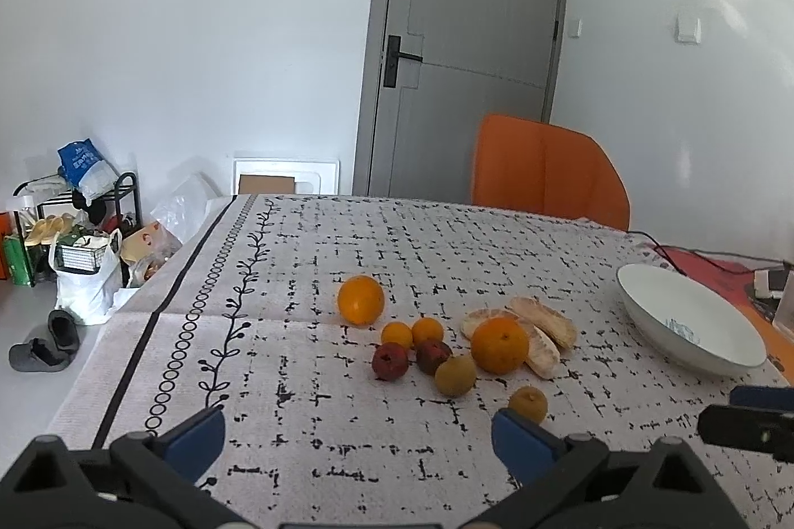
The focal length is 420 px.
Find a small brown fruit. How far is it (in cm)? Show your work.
Position in the image: (390, 359)
Edges: (386, 343), (393, 380)
Apparent size = √((393 - 386)² + (380 - 343)²) = 38 px
Physical size ≈ 2.5 cm
Depth = focal length × physical size / apparent size = 420 × 2.5 / 38 = 27.6 cm
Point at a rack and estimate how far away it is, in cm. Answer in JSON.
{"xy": [127, 183], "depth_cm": 162.8}
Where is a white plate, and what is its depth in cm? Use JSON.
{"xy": [691, 323], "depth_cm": 38.6}
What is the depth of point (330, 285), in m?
0.37
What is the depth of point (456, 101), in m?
1.64
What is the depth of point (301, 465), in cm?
20.8
